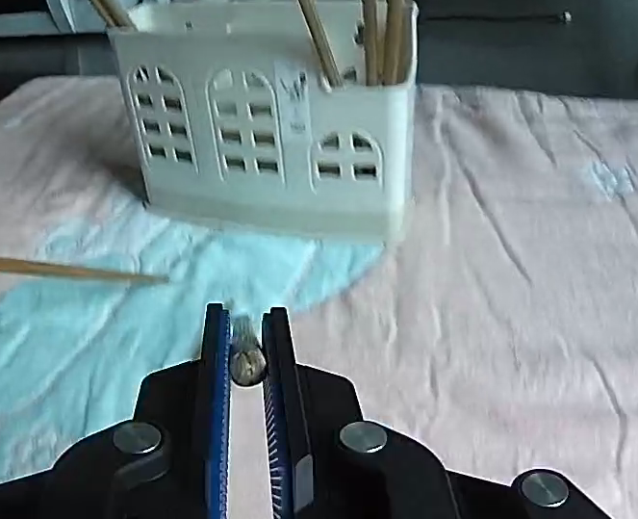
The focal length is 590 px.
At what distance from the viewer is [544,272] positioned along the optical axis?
35.7 cm

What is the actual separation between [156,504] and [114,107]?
579 millimetres

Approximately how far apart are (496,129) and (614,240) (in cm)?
16.7

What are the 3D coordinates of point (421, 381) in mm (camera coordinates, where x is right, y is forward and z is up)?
(54, 299, -63)

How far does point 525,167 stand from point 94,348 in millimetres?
343

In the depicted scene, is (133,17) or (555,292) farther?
(133,17)

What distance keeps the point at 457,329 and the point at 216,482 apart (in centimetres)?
26.7

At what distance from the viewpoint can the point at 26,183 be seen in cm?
46.8

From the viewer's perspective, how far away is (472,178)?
0.44m

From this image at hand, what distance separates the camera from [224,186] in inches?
15.44

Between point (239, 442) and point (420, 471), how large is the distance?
0.22 metres

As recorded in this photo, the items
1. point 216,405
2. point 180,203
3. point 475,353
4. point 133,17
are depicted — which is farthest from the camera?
point 180,203

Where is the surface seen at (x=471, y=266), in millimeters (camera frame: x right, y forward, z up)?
(96, 367, -6)

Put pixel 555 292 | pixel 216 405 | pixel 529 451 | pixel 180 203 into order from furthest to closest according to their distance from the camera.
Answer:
pixel 180 203 → pixel 555 292 → pixel 529 451 → pixel 216 405

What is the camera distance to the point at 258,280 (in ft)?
1.21

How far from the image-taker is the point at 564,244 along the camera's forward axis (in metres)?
0.38

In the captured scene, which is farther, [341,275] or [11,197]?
[11,197]

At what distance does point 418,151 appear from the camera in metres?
0.48

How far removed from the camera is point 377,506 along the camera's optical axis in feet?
0.24

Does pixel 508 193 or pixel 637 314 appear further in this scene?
pixel 508 193

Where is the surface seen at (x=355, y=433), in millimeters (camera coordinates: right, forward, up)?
(6, 83, -25)

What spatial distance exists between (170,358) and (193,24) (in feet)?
0.75

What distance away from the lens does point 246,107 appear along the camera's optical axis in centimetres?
34.7
